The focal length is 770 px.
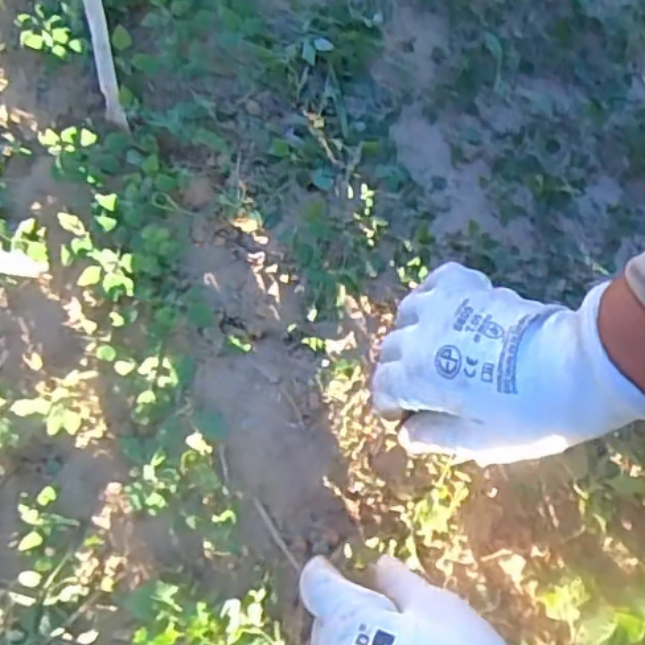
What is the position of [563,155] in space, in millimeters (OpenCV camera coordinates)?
(167, -116, 520)

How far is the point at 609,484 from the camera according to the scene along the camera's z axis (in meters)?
0.451

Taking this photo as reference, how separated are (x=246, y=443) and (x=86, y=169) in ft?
0.714

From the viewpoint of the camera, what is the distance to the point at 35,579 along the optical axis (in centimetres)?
44.9

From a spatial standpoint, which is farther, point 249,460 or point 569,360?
point 249,460

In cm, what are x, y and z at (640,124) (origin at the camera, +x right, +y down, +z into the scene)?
(21.7, -13.5, 51.0)

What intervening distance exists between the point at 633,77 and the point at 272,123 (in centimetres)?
25.9

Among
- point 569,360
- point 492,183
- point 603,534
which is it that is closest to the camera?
point 569,360

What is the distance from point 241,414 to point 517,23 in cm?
34.4

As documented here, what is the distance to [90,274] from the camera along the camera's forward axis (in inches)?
19.24

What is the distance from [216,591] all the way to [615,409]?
0.832 ft

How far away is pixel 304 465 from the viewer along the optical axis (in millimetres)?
464

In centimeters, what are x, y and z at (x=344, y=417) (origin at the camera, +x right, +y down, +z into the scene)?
(1.4, 5.7, 46.8)

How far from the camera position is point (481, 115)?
1.760 ft

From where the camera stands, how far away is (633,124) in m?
0.512

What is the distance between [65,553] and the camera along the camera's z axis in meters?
0.456

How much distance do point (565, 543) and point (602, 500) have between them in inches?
1.36

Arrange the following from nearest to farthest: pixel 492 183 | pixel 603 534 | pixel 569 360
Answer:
1. pixel 569 360
2. pixel 603 534
3. pixel 492 183

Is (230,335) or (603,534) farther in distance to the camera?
(230,335)

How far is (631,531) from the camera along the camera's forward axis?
446mm

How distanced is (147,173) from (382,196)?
0.513 feet

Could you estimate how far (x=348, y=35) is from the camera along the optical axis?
0.538 m

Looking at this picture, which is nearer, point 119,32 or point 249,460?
point 249,460
